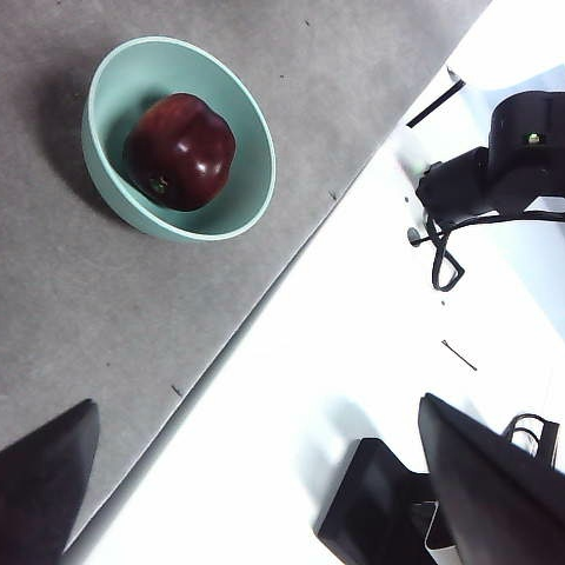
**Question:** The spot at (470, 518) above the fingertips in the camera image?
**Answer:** no

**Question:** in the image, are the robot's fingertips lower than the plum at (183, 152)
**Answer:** yes

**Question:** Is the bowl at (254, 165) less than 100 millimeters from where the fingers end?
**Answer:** no

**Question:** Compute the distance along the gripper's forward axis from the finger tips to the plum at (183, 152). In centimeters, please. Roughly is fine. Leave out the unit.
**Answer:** 21

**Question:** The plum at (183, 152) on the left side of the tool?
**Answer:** yes

